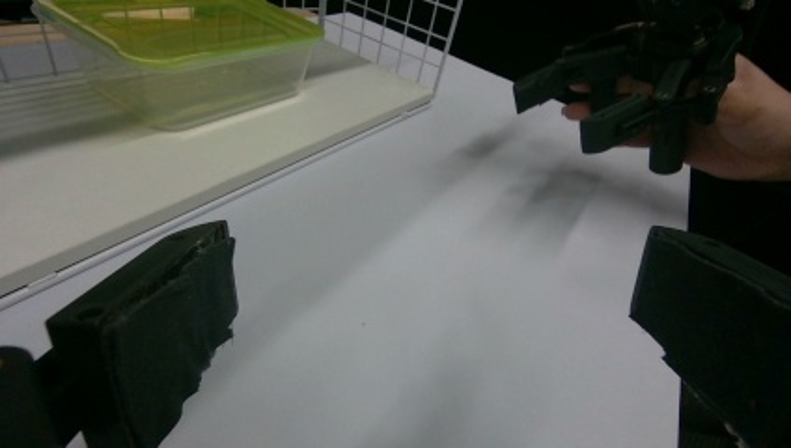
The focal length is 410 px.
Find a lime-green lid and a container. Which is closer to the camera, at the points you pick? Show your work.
Lime-green lid: pixel (172, 34), depth ≈ 31.1 cm
Container: pixel (191, 60), depth ≈ 21.9 cm
Depths: 21.9 < 31.1
Closer: container
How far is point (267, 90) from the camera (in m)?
0.294
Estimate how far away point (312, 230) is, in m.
0.234
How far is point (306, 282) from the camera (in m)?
0.204
